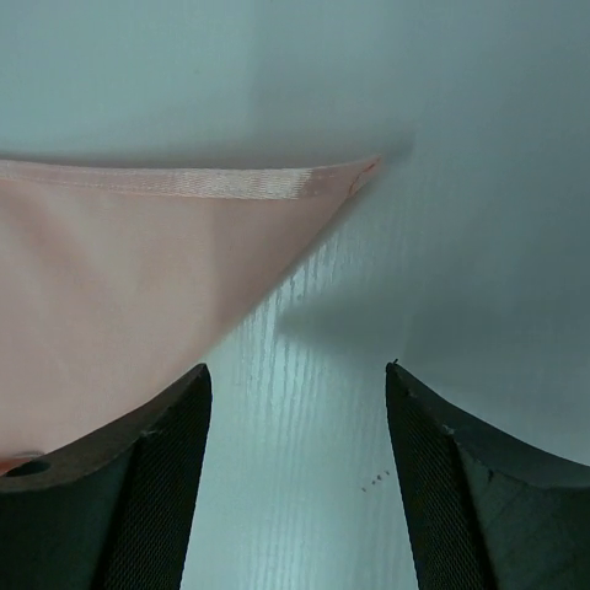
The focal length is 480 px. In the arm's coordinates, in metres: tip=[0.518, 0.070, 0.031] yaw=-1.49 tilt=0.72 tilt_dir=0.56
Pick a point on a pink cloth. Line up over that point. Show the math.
Pink cloth: pixel (71, 288)
Spot straight below the gripper: (315, 345)
Offset right in the picture ≈ -0.110 m
Offset up in the picture ≈ 0.012 m
Picture right, in the arm's axes = (cos(yaw), sin(yaw)) = (cos(-1.49), sin(-1.49)) = (0.081, -0.997)
Picture up, in the arm's axes = (-sin(yaw), cos(yaw)) = (0.997, 0.081)
Move = offset right × picture right + offset up × picture up = -0.110 × (0.081, -0.997) + 0.012 × (0.997, 0.081) = (0.003, 0.111) m
New position = tip + move = (0.518, 0.070) + (0.003, 0.111) = (0.521, 0.181) m
Length of the move = √(0.003² + 0.111²) = 0.111 m
Lined up to begin with (within 0.02 m)? 0.111 ≥ 0.02, so no
